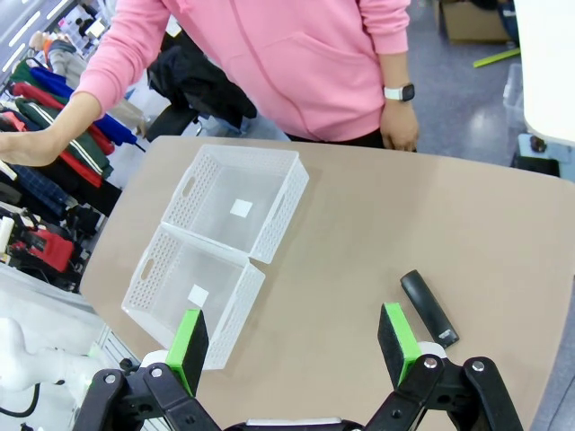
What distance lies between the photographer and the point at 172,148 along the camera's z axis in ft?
3.17

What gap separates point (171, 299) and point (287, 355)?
319mm

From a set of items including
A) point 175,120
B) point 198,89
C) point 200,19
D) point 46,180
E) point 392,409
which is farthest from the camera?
point 175,120

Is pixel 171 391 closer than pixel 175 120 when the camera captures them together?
Yes

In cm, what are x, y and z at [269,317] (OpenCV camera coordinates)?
(-3.3, 16.8, 55.6)

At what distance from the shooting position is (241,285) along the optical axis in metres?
0.53

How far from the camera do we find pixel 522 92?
1.32 m

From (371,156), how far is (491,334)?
37.8 cm

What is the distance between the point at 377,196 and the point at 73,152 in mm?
1804

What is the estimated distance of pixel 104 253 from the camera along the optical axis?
0.92 metres

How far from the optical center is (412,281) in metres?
0.43

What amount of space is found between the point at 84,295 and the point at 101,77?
706 mm

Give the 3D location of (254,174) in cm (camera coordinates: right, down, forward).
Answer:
(-7.5, -10.5, 72.5)

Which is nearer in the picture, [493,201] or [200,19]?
[493,201]

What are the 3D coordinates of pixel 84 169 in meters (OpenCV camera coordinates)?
(-1.204, -0.309, 1.650)

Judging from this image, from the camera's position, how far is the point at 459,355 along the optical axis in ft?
1.25

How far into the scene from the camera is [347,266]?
526mm

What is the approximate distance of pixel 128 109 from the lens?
8.828ft

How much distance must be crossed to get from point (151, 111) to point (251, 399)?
3310mm

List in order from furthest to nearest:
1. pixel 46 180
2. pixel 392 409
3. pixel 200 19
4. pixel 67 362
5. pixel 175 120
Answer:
pixel 175 120, pixel 46 180, pixel 67 362, pixel 200 19, pixel 392 409

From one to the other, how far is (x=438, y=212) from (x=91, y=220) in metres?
3.45

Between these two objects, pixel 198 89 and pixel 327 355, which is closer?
pixel 327 355

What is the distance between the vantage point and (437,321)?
38.7cm
